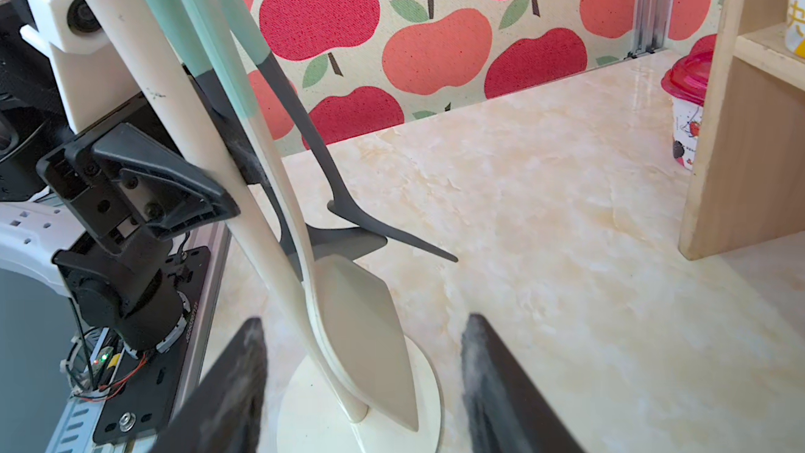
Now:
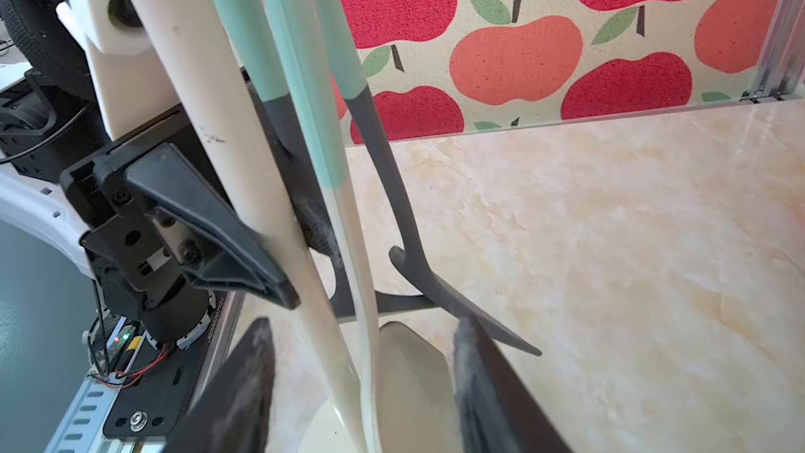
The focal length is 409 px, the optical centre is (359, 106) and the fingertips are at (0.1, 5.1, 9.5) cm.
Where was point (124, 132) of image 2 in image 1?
[86, 125]
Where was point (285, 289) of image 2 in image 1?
[226, 201]
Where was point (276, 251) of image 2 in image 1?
[217, 178]
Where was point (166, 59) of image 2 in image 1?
[116, 42]
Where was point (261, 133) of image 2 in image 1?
[196, 96]
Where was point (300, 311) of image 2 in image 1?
[240, 221]
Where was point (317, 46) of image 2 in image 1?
[218, 16]
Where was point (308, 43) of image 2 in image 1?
[212, 15]
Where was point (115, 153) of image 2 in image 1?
[81, 139]
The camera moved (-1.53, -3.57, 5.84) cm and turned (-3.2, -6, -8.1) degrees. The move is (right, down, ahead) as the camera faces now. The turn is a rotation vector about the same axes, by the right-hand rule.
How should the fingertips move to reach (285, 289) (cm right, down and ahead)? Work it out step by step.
Match in image 1: (226, 201)
Lens distortion: small
With the camera's turn undone = (226, 201) rotated by (3.2, 6, 8.1) degrees = (263, 159)
Shift in y = 159 − 289 = -130 px
Pixels from centre = 159 − 106 = 53 px
Depth = (focal length × move down − pixels from centre × move ahead) / shift = (409 × (-3.57) − 53 × 5.84) / (-130) = (-1460.13 − 309.52) / (-130) = -1769.65 / (-130) = 13.6 cm
Right of the camera ≈ -2.5 cm
Down from the camera ≈ 5.7 cm
From the fingertips = (right, down, depth) − fingertips = (-2.5, 5.7, 13.6) − (0.1, 5.1, 9.5) = (-2.6, 0.6, 4.1) cm
Is that point where the fingertips would close? no
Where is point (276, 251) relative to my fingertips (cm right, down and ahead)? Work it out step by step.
Match in image 1: (217, 178)
Lens distortion: small
With the camera's turn undone = (217, 178) rotated by (3.2, 6, 8.1) degrees = (257, 136)
Shift in y = 136 − 251 = -115 px
Pixels from centre = 136 − 106 = 30 px
Depth = (focal length × move down − pixels from centre × move ahead) / shift = (409 × (-3.57) − 30 × 5.84) / (-115) = (-1460.13 − 175.2) / (-115) = -1635.33 / (-115) = 14.2 cm
Right of the camera ≈ -2.9 cm
Down from the camera ≈ 4.7 cm
From the fingertips = (right, down, depth) − fingertips = (-2.9, 4.7, 14.2) − (0.1, 5.1, 9.5) = (-3.0, -0.4, 4.7) cm
Is that point where the fingertips would close? no
